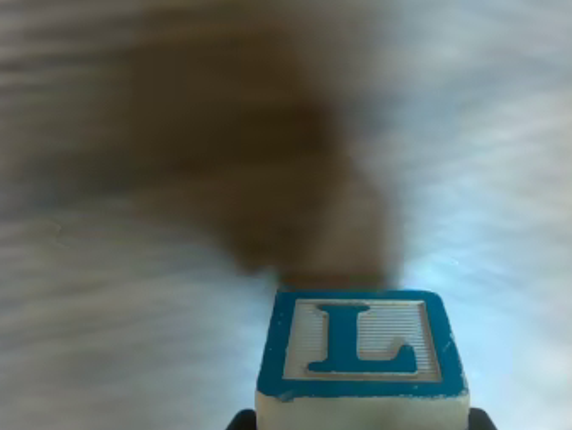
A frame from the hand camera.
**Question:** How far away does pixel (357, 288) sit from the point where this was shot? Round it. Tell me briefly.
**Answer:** Maybe 0.12 m.

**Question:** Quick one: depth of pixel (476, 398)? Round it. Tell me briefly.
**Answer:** Looks like 0.13 m.

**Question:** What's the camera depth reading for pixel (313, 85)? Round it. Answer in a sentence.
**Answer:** That's 0.10 m.

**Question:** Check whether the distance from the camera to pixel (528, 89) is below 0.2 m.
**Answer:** Yep

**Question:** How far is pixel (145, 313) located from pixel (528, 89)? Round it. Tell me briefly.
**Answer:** Somewhere around 0.09 m.

